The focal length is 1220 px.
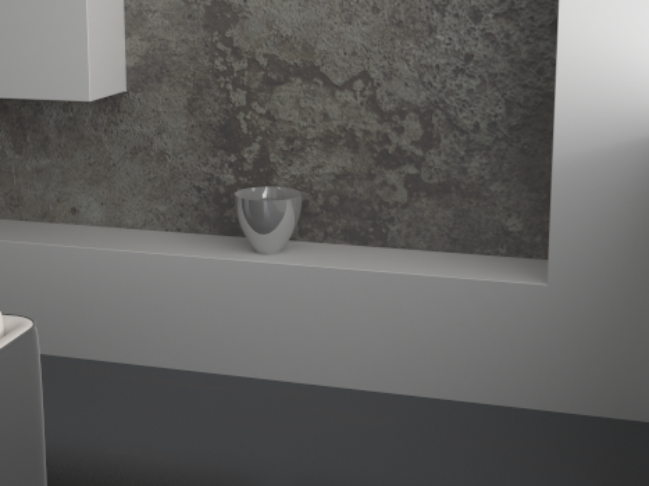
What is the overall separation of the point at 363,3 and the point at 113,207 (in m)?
1.14

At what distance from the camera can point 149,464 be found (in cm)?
330

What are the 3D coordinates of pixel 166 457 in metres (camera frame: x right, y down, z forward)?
(-0.43, 0.58, 3.34)

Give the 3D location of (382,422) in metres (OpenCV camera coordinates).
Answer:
(0.17, 0.52, 3.60)

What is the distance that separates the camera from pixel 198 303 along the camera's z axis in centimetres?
393

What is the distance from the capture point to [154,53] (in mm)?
4059

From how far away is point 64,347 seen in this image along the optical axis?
410cm

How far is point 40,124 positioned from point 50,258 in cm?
52

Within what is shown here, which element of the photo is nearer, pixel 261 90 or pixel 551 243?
pixel 551 243

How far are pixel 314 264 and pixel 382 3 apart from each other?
85 centimetres

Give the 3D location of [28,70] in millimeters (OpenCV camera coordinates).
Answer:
(-958, -560, 3888)

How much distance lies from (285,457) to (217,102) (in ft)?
4.20

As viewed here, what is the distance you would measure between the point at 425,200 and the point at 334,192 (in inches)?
11.9

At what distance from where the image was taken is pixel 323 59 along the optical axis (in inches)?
154

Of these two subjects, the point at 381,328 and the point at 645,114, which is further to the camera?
the point at 381,328

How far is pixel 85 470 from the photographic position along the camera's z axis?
3255mm

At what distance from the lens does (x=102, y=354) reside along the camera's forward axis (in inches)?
160

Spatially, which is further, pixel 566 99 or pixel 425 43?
pixel 425 43

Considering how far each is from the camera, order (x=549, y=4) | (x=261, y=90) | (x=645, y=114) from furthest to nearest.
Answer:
1. (x=261, y=90)
2. (x=549, y=4)
3. (x=645, y=114)

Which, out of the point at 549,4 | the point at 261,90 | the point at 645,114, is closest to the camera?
the point at 645,114

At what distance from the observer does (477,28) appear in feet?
12.3

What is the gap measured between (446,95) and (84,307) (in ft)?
4.52

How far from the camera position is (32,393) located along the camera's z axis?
7.63ft
